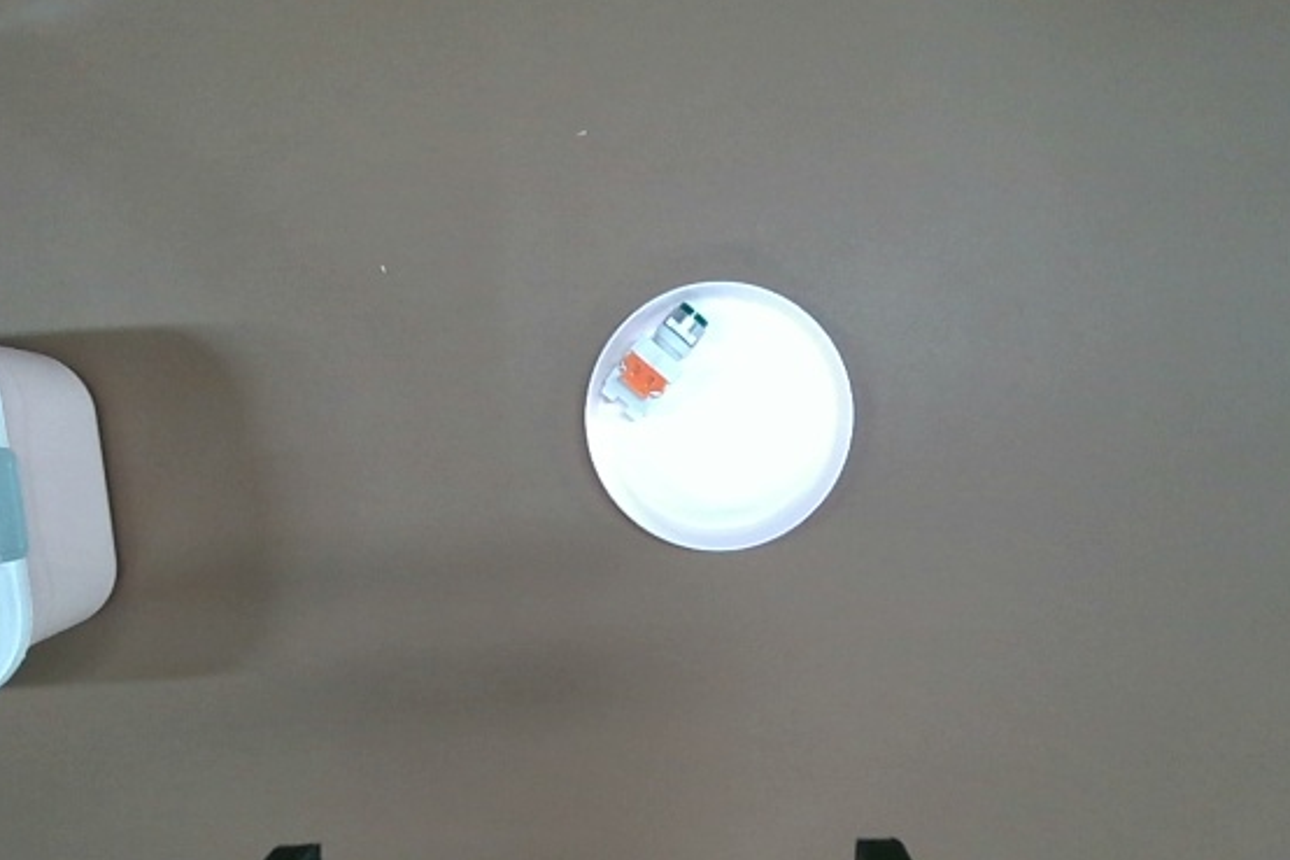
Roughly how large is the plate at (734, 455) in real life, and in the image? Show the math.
Physical size ≈ 18.6 cm
Edge pixels: (585, 416), (853, 416)
Apparent size = 853 - 585 = 268 px
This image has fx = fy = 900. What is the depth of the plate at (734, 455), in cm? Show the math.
Depth = focal length * physical size / apparent size = 900 * 18.6 / 268 = 62.5 cm
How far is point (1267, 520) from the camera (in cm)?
63.7
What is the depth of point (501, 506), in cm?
65.3
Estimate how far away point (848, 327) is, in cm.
62.9
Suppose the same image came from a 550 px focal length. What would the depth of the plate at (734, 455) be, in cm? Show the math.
Depth = focal length * physical size / apparent size = 550 * 18.6 / 268 = 38.2 cm
